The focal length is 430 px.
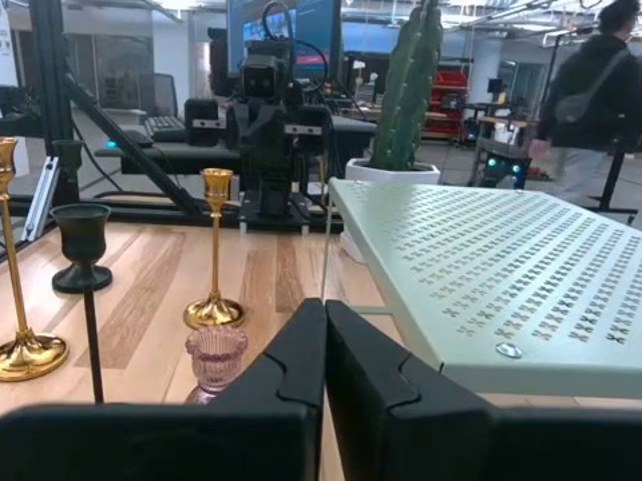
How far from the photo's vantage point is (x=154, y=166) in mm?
715

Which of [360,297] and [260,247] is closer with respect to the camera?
[360,297]

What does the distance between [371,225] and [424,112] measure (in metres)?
0.370

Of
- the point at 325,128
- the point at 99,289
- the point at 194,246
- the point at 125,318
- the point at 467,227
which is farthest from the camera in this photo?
the point at 194,246

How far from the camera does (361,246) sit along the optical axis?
294 millimetres

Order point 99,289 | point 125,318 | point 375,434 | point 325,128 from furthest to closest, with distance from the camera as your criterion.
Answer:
point 325,128 → point 99,289 → point 125,318 → point 375,434

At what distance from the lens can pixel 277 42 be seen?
0.605 m

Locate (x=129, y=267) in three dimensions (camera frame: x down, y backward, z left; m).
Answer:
(0.036, -0.552, 0.253)

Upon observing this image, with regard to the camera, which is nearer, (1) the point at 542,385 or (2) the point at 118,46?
(1) the point at 542,385

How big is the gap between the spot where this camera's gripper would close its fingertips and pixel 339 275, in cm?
48.9

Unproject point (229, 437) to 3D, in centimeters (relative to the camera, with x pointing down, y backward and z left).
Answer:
(1.6, -3.4, 0.7)

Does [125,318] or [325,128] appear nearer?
[125,318]

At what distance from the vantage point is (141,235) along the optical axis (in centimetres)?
66.7

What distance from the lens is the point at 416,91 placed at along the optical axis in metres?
0.607

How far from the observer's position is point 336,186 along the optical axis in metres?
0.428

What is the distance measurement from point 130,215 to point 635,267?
68.6cm

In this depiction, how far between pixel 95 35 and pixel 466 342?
15.001 feet

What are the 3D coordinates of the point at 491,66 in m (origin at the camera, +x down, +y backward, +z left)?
(-1.676, -4.328, -1.627)

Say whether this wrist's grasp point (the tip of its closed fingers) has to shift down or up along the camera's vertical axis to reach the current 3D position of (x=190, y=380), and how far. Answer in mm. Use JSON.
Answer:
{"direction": "down", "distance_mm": 99}

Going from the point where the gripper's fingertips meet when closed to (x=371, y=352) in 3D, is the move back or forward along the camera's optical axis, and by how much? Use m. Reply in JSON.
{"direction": "back", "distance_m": 0.034}

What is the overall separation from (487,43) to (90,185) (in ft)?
14.393

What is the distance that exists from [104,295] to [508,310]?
1.411 feet

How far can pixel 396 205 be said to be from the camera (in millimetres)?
377

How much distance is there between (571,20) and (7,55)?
4.838 metres

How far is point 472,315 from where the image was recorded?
0.197m

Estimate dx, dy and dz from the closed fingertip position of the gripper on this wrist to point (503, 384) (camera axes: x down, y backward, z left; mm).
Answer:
(33, -54, -65)

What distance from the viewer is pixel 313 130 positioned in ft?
1.934
